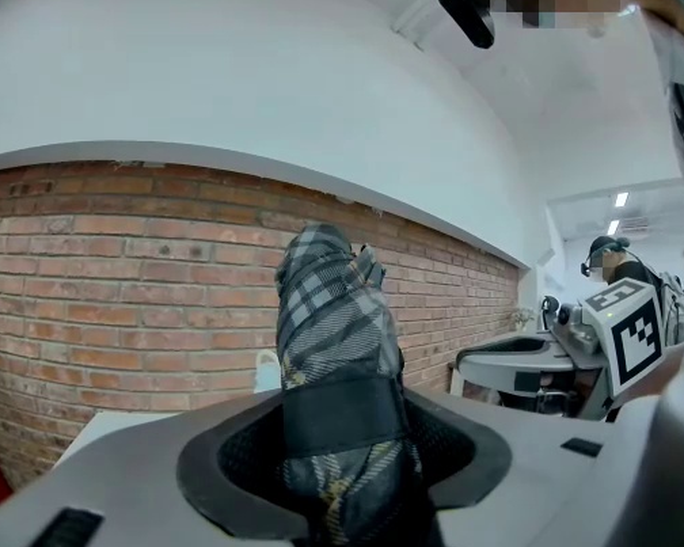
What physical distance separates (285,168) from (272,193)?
112 millimetres

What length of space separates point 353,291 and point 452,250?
46.31 inches

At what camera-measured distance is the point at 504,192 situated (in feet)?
4.131

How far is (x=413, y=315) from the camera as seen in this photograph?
882 millimetres

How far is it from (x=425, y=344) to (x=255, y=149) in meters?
1.011

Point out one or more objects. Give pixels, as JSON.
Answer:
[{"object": "umbrella", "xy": [337, 364]}]

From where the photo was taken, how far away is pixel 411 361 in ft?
2.833

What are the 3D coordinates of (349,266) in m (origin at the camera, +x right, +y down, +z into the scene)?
(0.004, -0.004, 0.104)

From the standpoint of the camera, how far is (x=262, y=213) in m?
0.599

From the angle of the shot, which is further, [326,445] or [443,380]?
[443,380]

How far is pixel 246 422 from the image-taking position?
6.7cm

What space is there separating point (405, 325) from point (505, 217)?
1.164 m

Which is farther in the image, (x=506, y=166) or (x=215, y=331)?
(x=506, y=166)

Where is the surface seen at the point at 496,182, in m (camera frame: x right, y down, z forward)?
(1.063, -0.655, 1.181)

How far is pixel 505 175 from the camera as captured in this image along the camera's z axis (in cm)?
132.5

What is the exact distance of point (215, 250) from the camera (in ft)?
1.724

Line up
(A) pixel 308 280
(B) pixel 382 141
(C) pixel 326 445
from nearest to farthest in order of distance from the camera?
(C) pixel 326 445 → (A) pixel 308 280 → (B) pixel 382 141

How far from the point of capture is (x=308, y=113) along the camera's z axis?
52.8cm
